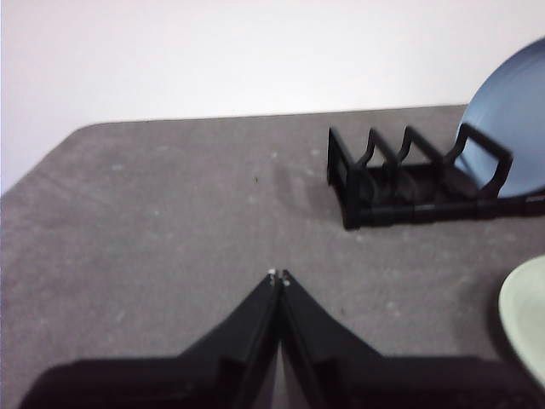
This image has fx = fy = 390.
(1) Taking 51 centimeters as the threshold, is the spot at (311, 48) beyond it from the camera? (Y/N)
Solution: Y
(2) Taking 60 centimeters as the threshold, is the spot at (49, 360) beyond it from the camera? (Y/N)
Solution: N
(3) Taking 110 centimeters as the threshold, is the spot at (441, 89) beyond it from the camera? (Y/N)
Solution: N
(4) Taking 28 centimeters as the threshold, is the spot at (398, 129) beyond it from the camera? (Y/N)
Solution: Y
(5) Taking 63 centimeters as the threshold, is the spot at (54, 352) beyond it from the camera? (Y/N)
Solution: N
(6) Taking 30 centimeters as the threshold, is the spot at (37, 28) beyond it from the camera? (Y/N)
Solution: Y
